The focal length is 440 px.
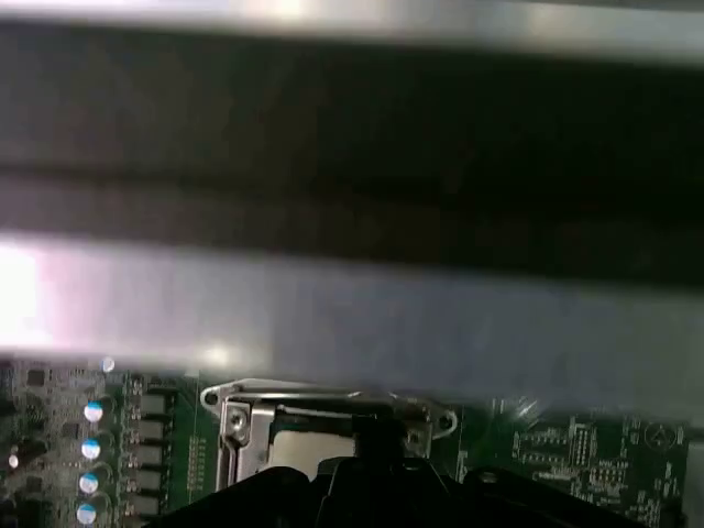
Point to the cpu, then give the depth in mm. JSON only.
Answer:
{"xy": [309, 448], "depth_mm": 169}

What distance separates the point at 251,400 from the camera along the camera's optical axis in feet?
0.572

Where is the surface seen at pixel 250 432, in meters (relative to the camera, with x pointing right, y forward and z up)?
(-0.040, 0.172, -0.065)

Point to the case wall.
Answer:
(352,307)

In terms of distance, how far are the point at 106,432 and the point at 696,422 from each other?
9.44 inches

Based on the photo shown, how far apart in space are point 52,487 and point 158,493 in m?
0.048

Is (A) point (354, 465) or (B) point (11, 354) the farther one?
(B) point (11, 354)

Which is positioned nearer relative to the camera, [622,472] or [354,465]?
[354,465]

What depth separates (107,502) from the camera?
0.181m

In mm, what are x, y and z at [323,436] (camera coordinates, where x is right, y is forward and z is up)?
(-11, 169, -65)

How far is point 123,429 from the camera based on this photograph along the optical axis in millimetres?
180

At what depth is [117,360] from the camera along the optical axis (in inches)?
7.05

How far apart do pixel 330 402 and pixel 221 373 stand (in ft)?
0.151

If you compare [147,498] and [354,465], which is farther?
[147,498]

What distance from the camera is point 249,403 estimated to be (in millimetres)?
174

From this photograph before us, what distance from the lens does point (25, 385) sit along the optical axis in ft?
0.596

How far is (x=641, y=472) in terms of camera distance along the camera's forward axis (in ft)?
0.566

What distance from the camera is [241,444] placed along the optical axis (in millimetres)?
173

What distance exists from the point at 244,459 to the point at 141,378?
54 millimetres
